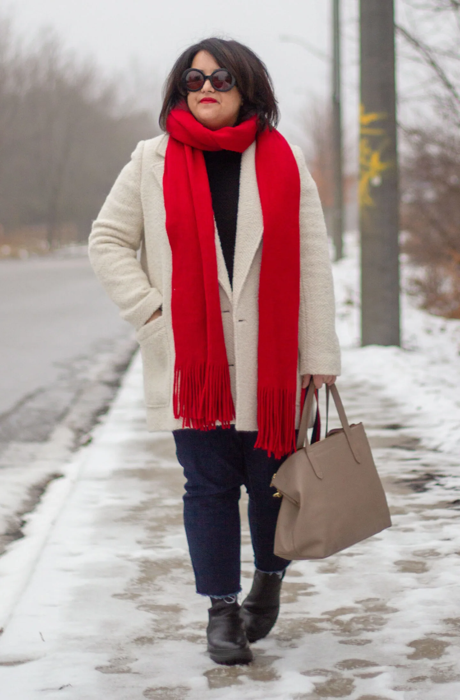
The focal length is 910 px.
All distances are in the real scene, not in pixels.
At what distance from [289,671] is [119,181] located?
152 cm

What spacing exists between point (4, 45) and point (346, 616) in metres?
53.7

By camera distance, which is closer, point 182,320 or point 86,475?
point 182,320

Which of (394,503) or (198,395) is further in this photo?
(394,503)

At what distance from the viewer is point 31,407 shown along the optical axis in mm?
7094

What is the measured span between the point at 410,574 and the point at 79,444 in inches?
115

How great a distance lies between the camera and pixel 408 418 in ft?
19.9

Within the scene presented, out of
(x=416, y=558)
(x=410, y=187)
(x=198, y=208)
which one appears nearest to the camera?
(x=198, y=208)

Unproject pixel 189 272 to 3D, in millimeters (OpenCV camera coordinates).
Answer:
(-113, -218, 2561)

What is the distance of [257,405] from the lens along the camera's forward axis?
263 centimetres

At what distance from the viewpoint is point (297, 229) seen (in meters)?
2.62

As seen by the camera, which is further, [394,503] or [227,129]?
[394,503]

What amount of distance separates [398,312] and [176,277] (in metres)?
6.55

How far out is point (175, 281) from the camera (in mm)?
2592

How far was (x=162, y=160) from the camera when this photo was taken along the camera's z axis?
269 cm

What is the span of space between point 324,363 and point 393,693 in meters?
0.93

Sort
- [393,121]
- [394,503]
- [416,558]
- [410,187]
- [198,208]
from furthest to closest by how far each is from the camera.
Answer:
[410,187], [393,121], [394,503], [416,558], [198,208]

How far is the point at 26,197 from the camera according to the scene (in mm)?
56969

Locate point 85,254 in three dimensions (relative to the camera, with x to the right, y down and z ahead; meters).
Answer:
(-7.88, -5.22, 49.81)

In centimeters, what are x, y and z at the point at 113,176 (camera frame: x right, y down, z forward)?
(-810, -1201, 6322)

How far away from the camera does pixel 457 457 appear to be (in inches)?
197

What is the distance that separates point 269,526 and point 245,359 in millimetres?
559

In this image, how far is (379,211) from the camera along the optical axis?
875cm
